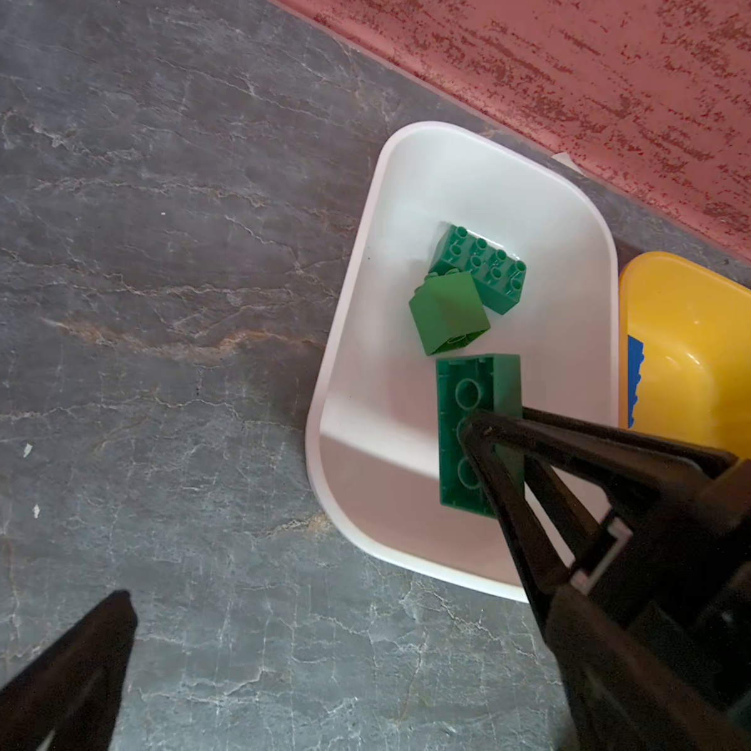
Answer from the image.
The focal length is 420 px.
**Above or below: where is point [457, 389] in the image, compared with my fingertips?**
In the image, point [457, 389] is above the fingertips.

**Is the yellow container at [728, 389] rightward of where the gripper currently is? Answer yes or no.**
Yes

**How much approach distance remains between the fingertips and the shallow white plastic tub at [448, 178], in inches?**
Approx. 10.0 inches.

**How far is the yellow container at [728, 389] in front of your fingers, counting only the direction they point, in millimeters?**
About 223 millimeters, forward only.

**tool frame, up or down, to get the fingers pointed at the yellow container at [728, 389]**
Shift down.

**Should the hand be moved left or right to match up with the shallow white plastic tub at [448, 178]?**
Should be right.

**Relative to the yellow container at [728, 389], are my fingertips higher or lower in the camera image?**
In the camera image, the fingertips appear lower than the yellow container at [728, 389].

